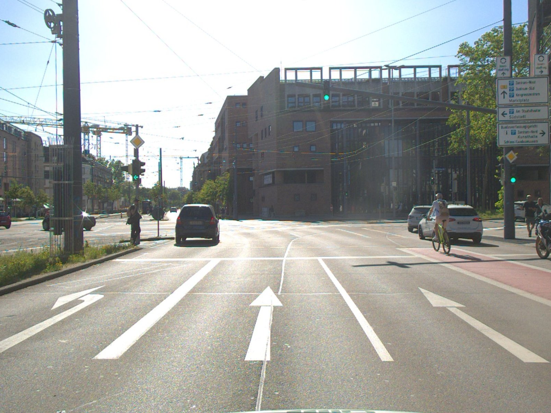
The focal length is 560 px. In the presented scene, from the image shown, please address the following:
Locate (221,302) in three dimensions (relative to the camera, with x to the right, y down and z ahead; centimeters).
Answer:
(-85, 143, 880)

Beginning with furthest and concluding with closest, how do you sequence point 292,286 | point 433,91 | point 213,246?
point 433,91, point 213,246, point 292,286

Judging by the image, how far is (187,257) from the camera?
630 inches

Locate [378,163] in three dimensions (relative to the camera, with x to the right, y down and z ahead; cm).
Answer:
(1425, -556, 7584)

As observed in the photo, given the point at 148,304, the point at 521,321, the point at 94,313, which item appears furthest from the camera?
the point at 148,304

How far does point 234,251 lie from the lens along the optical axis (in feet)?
58.8

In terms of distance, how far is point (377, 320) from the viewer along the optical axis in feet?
24.0

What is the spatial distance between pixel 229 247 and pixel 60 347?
13380mm

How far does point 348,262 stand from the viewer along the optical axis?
14.5 meters

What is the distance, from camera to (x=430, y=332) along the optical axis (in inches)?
264

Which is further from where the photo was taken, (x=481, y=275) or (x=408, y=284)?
(x=481, y=275)

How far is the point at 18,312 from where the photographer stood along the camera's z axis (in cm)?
806

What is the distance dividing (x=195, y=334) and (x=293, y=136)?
7297 cm

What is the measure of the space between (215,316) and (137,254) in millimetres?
10117

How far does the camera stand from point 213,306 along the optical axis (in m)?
8.36

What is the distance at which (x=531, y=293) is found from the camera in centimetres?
941

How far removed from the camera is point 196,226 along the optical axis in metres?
21.7

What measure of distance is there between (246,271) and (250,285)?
234cm

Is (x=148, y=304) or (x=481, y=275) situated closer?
(x=148, y=304)

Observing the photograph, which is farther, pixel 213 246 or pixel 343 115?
pixel 343 115

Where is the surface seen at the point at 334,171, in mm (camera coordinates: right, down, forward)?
(8442, -4789, 78834)

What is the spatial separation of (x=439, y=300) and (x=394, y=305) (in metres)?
0.90

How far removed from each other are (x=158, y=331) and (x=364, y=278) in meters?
5.64
